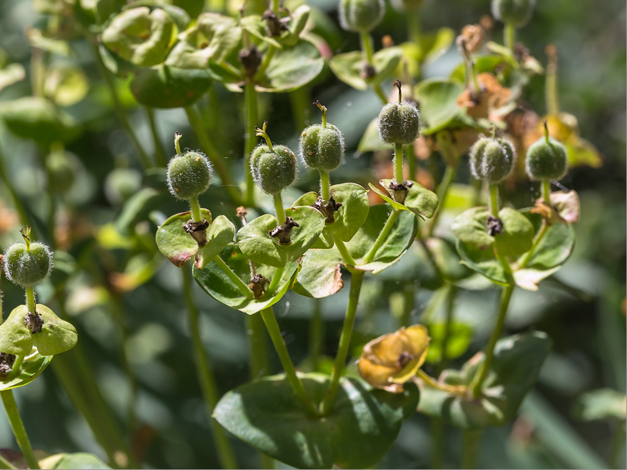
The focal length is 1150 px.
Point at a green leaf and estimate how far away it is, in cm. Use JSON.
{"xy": [496, 383], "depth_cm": 17.9}
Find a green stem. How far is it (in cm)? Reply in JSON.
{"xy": [344, 342], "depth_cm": 15.9}
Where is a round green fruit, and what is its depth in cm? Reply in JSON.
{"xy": [274, 167], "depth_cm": 14.5}
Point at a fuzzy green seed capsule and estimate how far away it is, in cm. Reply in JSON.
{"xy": [189, 175], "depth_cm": 14.7}
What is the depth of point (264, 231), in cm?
14.6
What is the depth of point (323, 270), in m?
0.156
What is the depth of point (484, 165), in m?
0.158
